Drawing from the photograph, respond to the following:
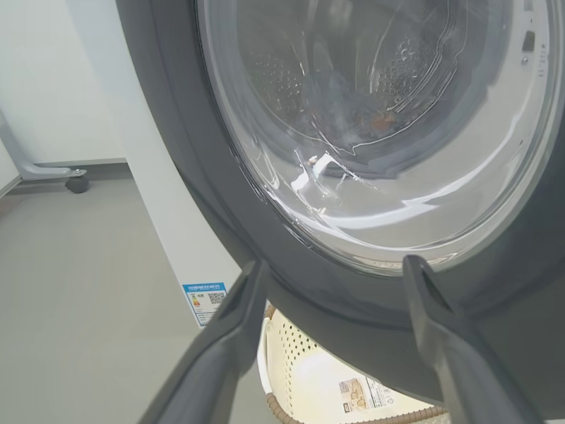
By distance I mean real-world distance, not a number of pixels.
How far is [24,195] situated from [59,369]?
693 mm

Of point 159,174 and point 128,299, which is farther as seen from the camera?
point 128,299

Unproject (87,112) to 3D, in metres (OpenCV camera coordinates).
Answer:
(-0.500, -0.258, 0.957)

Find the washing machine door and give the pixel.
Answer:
(385,133)

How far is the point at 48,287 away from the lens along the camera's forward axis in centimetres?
79.4

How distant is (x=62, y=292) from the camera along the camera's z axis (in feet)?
2.545

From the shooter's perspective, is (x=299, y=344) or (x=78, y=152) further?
(x=78, y=152)

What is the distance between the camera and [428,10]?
1.194 ft

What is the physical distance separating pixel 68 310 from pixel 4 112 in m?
0.591

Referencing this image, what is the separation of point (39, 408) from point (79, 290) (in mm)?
250

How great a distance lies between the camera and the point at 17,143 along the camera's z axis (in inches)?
40.36

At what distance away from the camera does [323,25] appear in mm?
385

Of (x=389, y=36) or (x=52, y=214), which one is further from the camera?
(x=52, y=214)

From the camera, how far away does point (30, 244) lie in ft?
3.012

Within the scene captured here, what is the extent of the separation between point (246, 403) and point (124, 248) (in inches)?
19.56

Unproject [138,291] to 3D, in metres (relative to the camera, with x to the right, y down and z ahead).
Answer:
(-0.289, 0.162, 0.758)

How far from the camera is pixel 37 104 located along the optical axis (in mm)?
954

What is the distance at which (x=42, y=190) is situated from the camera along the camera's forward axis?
44.23 inches
